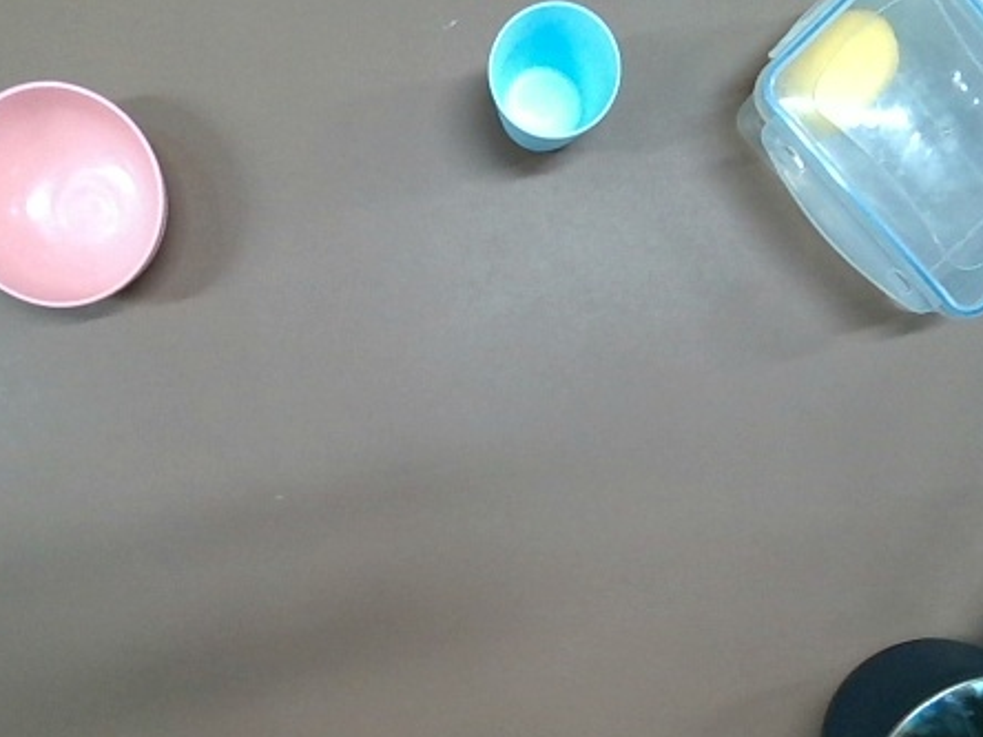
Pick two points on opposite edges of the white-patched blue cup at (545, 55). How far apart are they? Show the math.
Actual size: about 8.3 cm
Edge pixels: (523, 10), (583, 130)
Size in the image = sqrt((583 - 523)^2 + (130 - 10)^2) = 134 px
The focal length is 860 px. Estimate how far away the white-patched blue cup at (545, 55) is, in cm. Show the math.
Distance = focal length * actual size / size in the image = 860 * 8.3 / 134 = 53.3 cm
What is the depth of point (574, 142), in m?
0.574
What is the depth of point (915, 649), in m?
0.611
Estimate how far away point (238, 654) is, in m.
0.618
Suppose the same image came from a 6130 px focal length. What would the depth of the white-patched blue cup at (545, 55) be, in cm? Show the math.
Distance = focal length * actual size / size in the image = 6130 * 8.3 / 134 = 379.7 cm
